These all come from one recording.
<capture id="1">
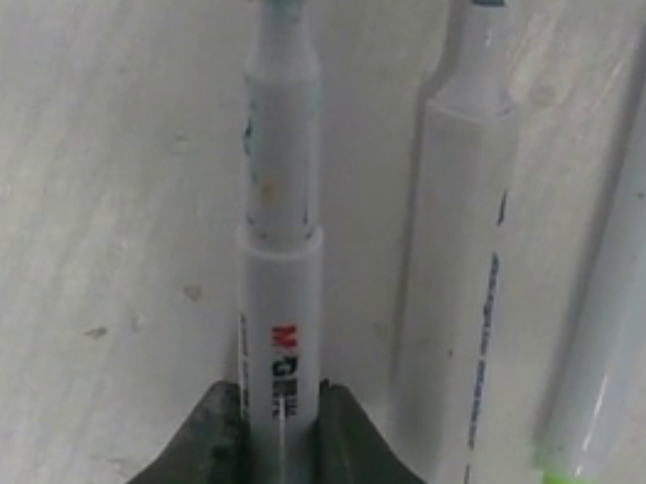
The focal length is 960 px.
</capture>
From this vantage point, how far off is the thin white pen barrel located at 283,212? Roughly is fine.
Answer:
119 mm
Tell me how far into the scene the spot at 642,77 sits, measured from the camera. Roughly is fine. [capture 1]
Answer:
132 mm
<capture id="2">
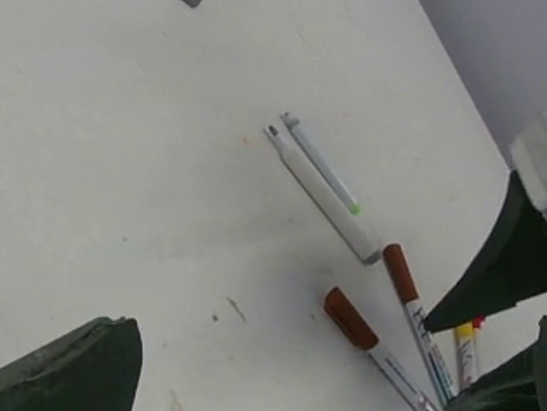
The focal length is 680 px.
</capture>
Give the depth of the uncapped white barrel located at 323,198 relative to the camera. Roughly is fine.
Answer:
441 mm
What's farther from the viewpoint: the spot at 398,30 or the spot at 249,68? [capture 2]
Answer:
the spot at 398,30
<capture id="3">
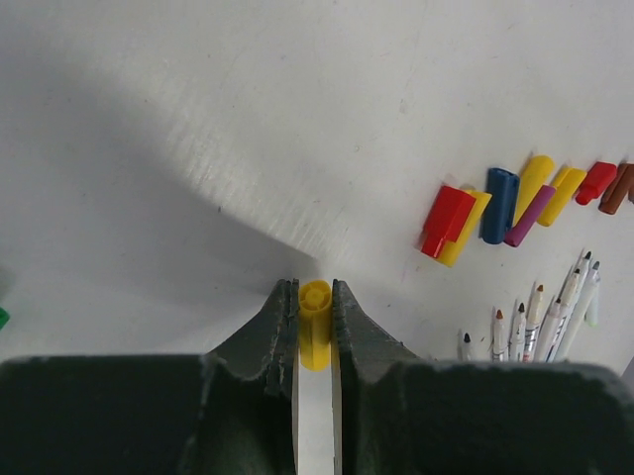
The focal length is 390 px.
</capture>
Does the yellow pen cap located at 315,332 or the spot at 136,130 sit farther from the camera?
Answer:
the yellow pen cap located at 315,332
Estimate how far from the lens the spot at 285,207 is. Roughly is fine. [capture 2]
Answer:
417 mm
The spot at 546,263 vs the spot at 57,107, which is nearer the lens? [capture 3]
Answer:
the spot at 57,107
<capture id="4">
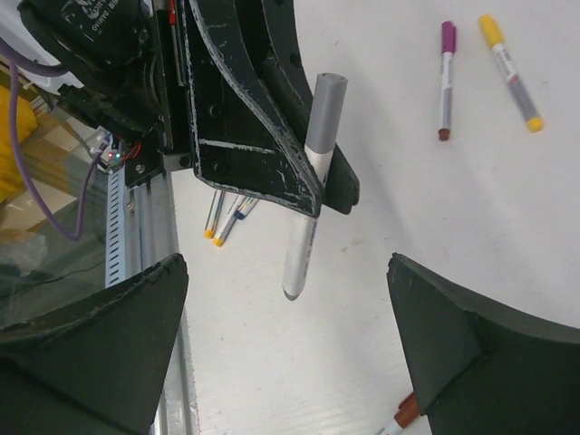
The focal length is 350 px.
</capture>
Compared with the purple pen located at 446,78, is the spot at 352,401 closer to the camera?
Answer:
yes
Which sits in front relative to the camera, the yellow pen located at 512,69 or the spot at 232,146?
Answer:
the spot at 232,146
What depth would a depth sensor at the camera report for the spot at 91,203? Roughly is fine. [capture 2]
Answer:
317 mm
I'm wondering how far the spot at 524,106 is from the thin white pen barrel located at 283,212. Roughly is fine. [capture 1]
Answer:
39 mm
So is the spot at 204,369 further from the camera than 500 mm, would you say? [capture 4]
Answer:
no
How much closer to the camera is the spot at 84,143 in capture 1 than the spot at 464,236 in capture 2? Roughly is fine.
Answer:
441 mm
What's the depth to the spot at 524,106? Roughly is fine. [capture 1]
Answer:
134 mm
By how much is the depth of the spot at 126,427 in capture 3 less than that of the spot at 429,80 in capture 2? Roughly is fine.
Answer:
659 mm
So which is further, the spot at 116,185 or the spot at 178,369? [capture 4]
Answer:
the spot at 116,185
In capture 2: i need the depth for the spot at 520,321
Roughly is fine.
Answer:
574 mm
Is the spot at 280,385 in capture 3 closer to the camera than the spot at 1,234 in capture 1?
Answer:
yes
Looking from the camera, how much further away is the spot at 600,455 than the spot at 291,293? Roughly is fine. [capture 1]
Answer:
27 mm
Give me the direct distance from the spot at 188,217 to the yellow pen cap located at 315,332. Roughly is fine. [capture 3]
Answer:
54 mm
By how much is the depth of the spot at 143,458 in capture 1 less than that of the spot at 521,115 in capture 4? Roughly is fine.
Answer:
152 mm
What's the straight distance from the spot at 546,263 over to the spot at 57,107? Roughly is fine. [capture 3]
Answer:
303 mm
